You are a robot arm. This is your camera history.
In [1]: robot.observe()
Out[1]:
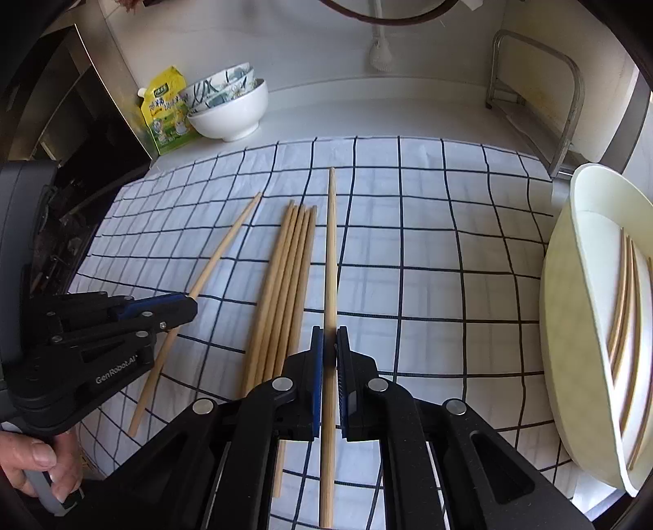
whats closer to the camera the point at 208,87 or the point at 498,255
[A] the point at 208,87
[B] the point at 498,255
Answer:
B
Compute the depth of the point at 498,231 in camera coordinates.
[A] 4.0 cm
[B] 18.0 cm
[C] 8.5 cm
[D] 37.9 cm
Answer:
B
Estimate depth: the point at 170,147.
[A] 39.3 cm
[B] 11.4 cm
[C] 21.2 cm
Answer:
A
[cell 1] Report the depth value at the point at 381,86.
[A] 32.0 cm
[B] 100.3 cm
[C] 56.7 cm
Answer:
A
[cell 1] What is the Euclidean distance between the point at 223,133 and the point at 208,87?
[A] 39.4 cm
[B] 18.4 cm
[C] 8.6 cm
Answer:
C
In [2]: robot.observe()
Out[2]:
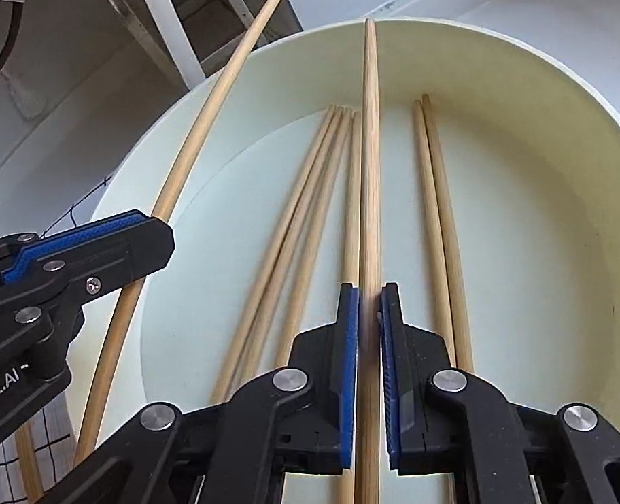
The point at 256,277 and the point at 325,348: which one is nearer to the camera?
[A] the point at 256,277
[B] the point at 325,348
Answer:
B
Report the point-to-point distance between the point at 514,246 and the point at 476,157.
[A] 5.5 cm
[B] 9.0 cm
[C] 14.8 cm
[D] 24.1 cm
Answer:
A
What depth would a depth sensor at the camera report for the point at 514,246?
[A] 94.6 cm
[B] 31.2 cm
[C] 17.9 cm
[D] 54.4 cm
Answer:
C
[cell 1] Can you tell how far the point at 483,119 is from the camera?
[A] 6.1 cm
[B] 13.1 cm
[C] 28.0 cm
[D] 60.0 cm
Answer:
C
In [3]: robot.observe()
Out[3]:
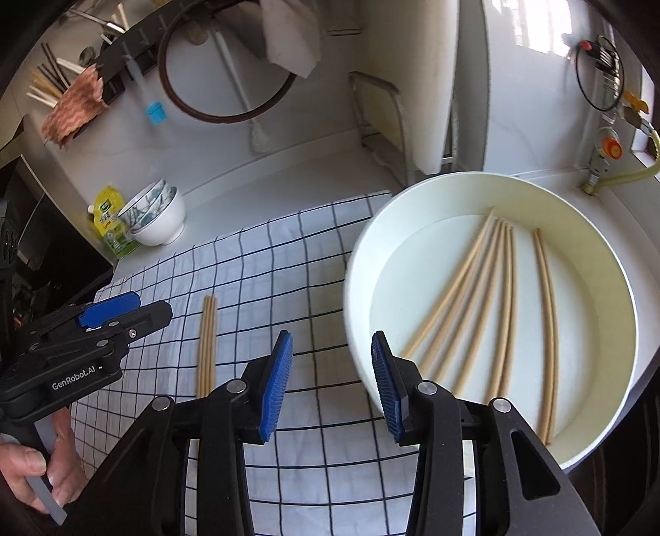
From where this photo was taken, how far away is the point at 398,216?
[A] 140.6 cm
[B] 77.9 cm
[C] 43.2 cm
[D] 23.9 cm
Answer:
D
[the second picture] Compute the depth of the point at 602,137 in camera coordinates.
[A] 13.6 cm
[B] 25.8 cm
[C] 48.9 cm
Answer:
A
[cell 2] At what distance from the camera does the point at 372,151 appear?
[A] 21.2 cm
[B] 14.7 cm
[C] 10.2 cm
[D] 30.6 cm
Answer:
B
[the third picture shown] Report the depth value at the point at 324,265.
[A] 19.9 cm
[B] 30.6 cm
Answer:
B
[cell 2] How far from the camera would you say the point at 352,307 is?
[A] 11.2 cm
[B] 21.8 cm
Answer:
A
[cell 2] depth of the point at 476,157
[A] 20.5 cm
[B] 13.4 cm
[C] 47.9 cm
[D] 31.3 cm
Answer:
A
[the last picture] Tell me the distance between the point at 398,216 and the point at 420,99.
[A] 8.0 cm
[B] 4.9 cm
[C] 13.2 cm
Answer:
C
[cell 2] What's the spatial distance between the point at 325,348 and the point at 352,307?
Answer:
1.9 cm
